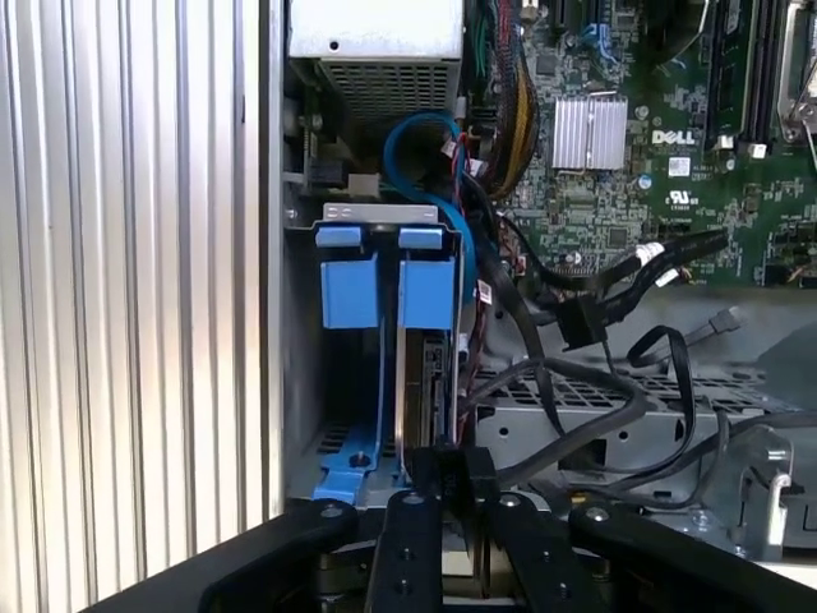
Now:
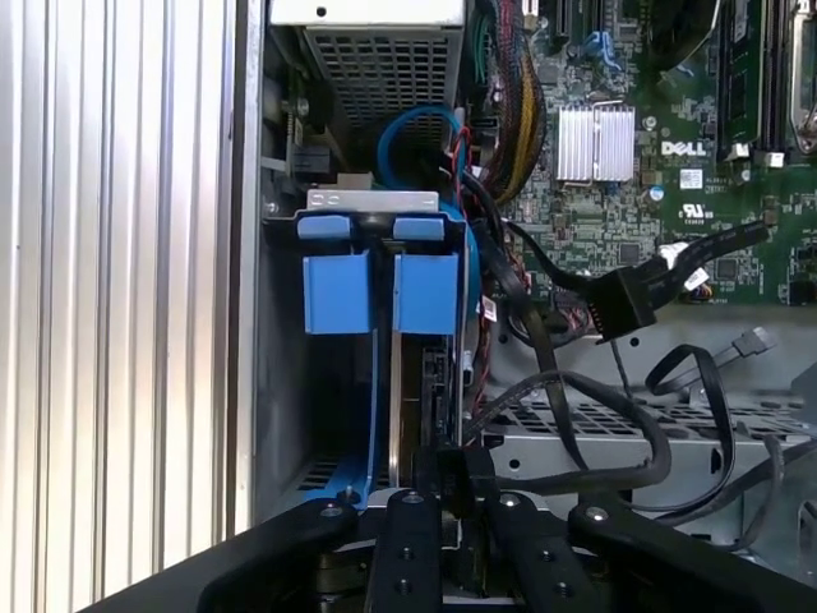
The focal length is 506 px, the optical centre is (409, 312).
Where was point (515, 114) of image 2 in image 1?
[509, 118]
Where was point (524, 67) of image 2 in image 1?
[519, 74]
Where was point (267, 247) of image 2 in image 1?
[288, 250]
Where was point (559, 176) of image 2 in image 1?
[554, 164]
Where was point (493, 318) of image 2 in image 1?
[488, 301]
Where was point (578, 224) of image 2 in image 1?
[571, 209]
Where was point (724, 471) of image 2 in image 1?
[684, 440]
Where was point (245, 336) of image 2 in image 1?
[273, 332]
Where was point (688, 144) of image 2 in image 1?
[678, 133]
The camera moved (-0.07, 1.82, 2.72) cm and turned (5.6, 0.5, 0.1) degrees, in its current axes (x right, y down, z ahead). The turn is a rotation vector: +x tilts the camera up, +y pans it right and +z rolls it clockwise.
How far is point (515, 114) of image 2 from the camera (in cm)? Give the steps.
In image 1: (509, 118)
Lens distortion: small
Corrected for the turn = (509, 118) rotated by (-5.6, -0.5, -0.1) degrees = (501, 173)
Parallax in y = 173 - 114 = 59 px
Pixels from centre = 173 - 312 = -139 px
Depth = (focal length * move down - pixels from centre * move ahead) / parallax = (506 * 1.82 - (-139) * 2.72) / 59 = (920.92 - (-378.08)) / 59 = 1299 / 59 = 22.0 cm
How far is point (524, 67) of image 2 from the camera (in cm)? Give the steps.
In image 1: (519, 74)
Lens distortion: small
Corrected for the turn = (519, 74) rotated by (-5.6, -0.5, -0.1) degrees = (510, 132)
Parallax in y = 132 - 67 = 65 px
Pixels from centre = 132 - 312 = -180 px
Depth = (focal length * move down - pixels from centre * move ahead) / parallax = (506 * 1.82 - (-180) * 2.72) / 65 = (920.92 - (-489.6)) / 65 = 1410.52 / 65 = 21.7 cm
